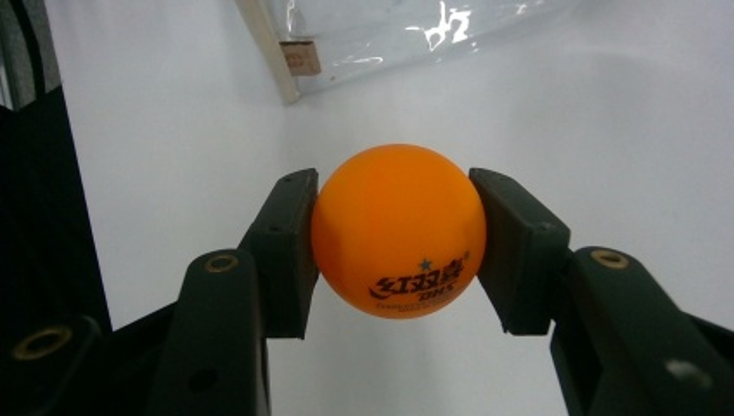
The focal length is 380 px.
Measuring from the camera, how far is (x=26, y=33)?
16.11 inches

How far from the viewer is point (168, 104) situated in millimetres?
258

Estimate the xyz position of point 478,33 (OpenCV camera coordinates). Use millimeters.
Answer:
(69, -107, 231)

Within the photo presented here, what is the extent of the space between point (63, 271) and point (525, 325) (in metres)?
0.427

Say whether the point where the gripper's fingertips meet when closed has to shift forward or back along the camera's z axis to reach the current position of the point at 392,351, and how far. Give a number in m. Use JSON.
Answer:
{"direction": "forward", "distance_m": 0.121}

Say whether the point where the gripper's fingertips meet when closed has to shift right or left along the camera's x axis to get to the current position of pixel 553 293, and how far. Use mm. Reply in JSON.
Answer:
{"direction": "right", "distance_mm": 30}

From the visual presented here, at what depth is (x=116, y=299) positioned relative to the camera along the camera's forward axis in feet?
0.852

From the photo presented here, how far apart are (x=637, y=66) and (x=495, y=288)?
0.208 m

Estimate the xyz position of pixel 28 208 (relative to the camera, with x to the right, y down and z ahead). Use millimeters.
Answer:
(-330, 1, 365)

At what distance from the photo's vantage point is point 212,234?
25.1cm

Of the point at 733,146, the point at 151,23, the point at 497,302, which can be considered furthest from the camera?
the point at 151,23

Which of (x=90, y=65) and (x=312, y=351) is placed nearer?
(x=312, y=351)

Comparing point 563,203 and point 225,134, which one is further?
point 225,134

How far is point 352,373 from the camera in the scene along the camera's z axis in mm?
236

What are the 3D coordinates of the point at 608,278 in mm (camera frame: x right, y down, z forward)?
(43, 13, 67)

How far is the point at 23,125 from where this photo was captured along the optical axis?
1.353ft

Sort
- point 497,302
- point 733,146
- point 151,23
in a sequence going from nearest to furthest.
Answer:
1. point 497,302
2. point 733,146
3. point 151,23

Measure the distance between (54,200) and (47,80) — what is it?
0.183 m

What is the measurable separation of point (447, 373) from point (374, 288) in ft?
0.569

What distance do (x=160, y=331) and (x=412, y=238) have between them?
52 mm

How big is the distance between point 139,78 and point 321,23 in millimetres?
134

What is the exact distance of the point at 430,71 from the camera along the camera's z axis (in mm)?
234

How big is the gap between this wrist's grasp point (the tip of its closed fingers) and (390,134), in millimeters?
135

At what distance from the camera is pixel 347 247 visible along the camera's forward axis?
84 millimetres

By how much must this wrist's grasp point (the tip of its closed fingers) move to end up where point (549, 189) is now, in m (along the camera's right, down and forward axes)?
(0.100, -0.017, 0.111)

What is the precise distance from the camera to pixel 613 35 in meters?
0.220

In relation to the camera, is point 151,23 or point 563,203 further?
point 151,23
